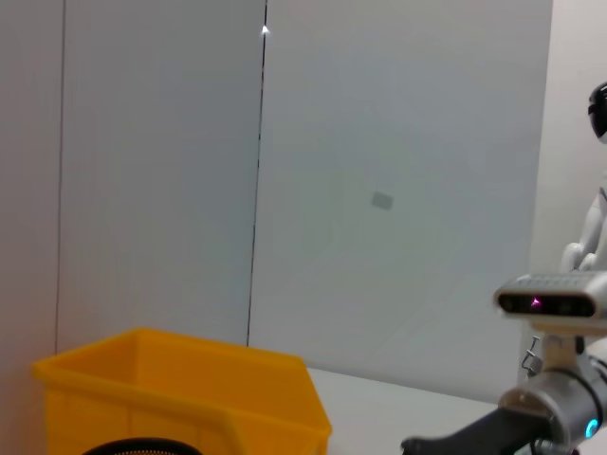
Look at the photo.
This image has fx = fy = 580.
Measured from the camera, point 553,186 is two hundred thirty-seven centimetres away.
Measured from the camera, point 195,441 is forty-three centimetres away.
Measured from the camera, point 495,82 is seventy-eight centimetres away.
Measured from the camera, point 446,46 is eighty centimetres away.
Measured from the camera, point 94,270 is fifty-eight centimetres away.
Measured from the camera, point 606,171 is two hundred twenty-six centimetres away.
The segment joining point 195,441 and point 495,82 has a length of sixty-one centimetres.
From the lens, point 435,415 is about seventy-three centimetres away.
